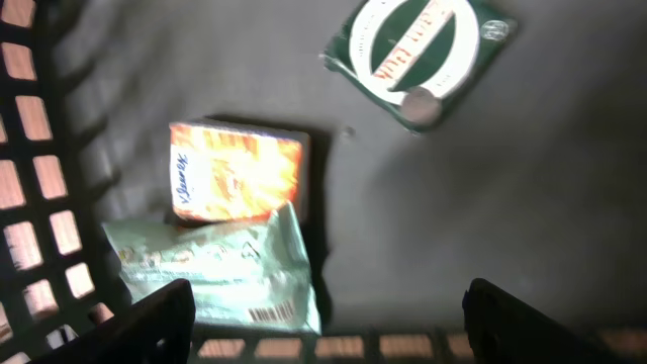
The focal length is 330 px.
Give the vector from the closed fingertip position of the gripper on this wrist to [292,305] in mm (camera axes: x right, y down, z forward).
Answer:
(-18, 34, 85)

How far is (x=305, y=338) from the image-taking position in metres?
0.196

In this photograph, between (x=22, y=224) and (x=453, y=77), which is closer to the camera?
(x=453, y=77)

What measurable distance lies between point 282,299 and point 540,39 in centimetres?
18.7

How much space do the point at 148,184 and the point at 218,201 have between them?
0.069 m

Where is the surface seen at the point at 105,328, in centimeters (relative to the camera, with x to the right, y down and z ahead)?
(-4.7, 3.1, 6.9)

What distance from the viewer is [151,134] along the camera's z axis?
0.208 m

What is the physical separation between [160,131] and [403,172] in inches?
5.99

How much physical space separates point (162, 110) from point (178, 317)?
15.3cm

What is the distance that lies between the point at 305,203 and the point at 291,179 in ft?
0.078

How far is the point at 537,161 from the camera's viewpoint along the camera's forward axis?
17.0cm

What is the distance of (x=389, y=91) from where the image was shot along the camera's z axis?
15.8 cm

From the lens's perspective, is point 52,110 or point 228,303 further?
point 52,110

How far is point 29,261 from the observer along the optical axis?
184 mm

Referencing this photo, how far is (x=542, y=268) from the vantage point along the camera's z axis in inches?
6.96

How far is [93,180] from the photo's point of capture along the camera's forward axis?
8.50 inches

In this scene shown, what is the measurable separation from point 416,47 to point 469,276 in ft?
0.415

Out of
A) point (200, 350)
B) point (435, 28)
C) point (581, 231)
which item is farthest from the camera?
point (200, 350)

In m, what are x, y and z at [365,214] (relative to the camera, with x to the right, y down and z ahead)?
(0.023, 0.019, 0.190)

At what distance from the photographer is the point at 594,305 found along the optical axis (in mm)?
174

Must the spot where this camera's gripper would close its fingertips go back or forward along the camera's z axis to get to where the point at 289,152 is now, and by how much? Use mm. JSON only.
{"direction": "forward", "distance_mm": 73}

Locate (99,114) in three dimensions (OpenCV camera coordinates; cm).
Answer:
(-14.7, -4.4, 21.1)

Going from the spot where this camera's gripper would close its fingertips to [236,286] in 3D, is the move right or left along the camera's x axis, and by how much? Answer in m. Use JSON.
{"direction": "left", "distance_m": 0.047}

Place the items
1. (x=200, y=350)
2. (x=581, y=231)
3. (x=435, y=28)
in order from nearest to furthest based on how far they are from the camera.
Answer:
1. (x=435, y=28)
2. (x=581, y=231)
3. (x=200, y=350)

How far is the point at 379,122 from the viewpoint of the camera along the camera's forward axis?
18.1cm

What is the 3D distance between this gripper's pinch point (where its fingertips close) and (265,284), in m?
0.086

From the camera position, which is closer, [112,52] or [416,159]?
[416,159]
